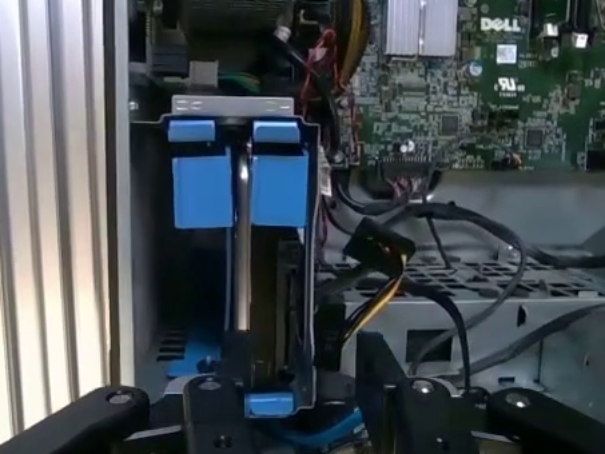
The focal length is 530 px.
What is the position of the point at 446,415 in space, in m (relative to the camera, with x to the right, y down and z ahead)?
(0.027, 0.036, 0.105)

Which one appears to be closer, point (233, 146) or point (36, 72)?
point (233, 146)

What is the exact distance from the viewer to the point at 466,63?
1.102 feet

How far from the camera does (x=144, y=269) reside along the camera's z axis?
0.225 meters

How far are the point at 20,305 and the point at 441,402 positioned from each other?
324 millimetres

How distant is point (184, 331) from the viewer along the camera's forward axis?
0.279 meters

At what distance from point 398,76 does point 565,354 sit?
0.182 meters

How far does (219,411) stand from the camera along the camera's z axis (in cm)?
10.4

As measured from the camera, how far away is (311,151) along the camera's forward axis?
199mm

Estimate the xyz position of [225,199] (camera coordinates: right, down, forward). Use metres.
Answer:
(-0.029, -0.010, 0.194)

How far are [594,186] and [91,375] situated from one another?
1.227 feet

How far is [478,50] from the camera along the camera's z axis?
337 millimetres

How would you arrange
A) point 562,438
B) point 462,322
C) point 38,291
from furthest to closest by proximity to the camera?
1. point 38,291
2. point 462,322
3. point 562,438

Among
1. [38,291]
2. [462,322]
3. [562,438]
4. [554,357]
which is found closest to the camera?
[562,438]

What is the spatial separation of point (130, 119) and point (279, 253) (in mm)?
74

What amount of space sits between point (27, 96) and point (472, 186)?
300 millimetres

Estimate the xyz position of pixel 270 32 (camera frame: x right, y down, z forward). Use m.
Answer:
(-0.019, -0.116, 0.310)

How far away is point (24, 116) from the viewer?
32.7 cm

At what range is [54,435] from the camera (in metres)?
0.093

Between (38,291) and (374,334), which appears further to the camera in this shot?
(38,291)

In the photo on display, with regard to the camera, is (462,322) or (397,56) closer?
(462,322)

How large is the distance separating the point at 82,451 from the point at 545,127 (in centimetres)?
34.4

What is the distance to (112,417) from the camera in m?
0.100
